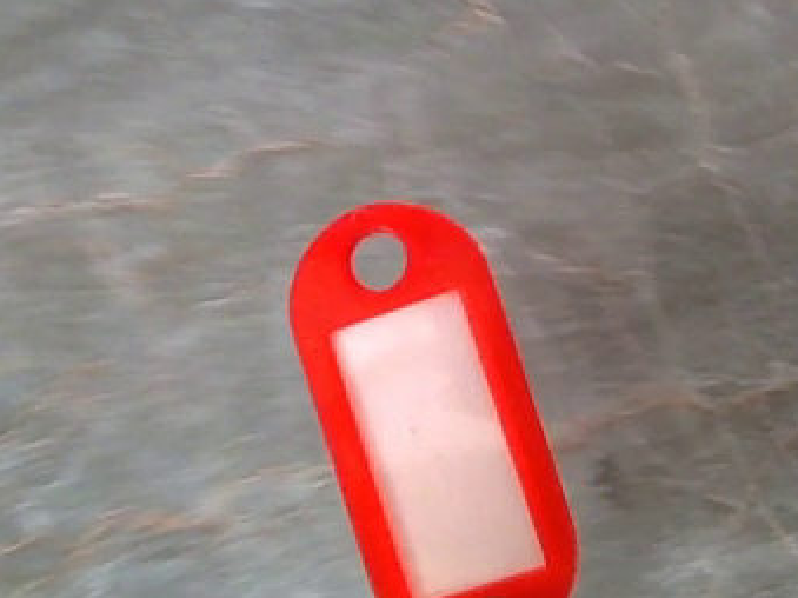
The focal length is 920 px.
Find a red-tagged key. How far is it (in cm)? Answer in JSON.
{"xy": [436, 446], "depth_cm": 9.7}
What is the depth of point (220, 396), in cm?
15.2
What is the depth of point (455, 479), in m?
0.097
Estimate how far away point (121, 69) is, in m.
0.153
